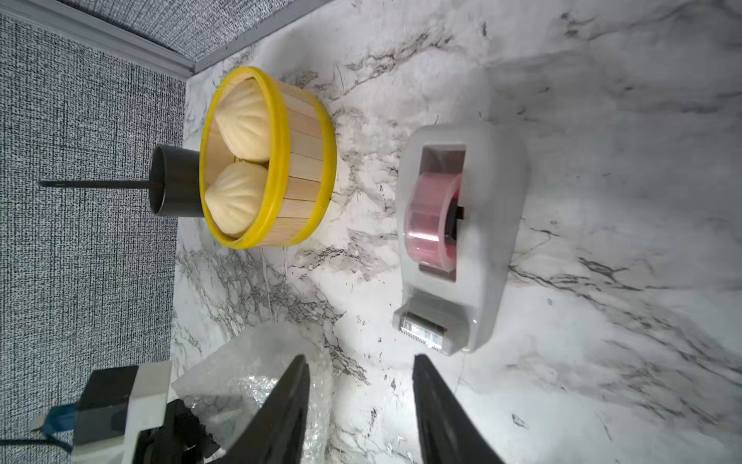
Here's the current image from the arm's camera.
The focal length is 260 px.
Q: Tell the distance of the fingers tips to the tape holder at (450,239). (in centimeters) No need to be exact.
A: about 7 centimeters
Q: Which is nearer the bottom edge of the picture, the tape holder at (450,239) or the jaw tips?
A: the jaw tips
